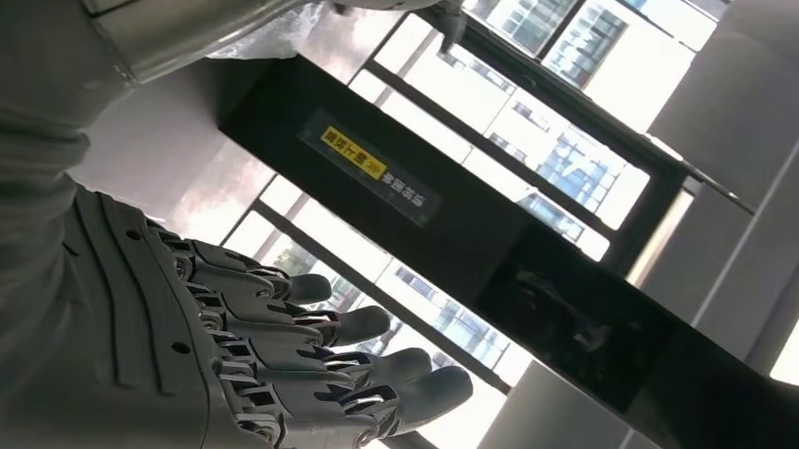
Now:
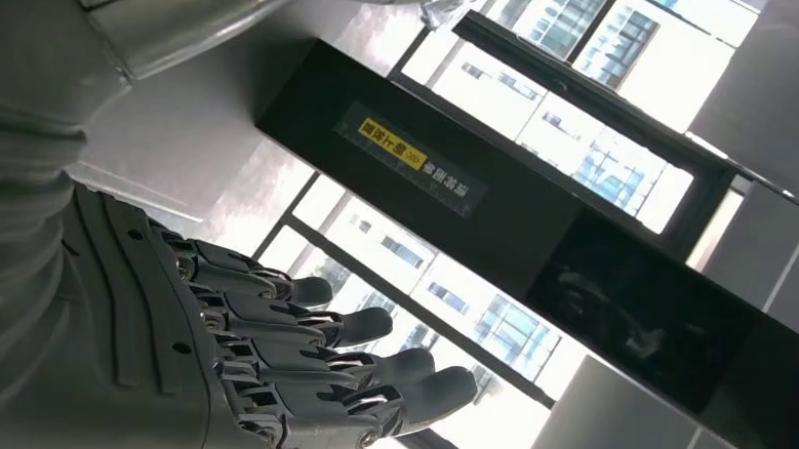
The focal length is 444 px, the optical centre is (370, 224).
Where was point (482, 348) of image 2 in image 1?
[445, 336]
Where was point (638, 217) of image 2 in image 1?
[598, 212]
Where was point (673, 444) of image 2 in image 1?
[617, 427]
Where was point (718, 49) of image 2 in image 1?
[679, 53]
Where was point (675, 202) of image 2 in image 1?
[633, 199]
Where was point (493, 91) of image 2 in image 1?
[467, 80]
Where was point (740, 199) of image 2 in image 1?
[690, 199]
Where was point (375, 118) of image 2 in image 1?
[338, 127]
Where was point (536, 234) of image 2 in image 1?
[487, 244]
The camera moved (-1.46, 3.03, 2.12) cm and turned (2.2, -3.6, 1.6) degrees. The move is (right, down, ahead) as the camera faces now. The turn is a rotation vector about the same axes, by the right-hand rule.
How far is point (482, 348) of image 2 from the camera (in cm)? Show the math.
Match in image 1: (445, 336)
Lens distortion: small
With the camera's turn undone = (445, 336) rotated by (-2.2, 3.6, -1.6) degrees = (478, 353)
Shift in y = 353 - 348 = 5 px, too small to triangulate
Estimated depth: about 219.9 cm
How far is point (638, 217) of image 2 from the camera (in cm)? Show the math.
Match in image 1: (598, 212)
Lens distortion: small
With the camera's turn undone = (598, 212) rotated by (-2.2, 3.6, -1.6) degrees = (634, 222)
Shift in y = 222 - 217 = 5 px, too small to triangulate
Estimated depth: about 234.1 cm
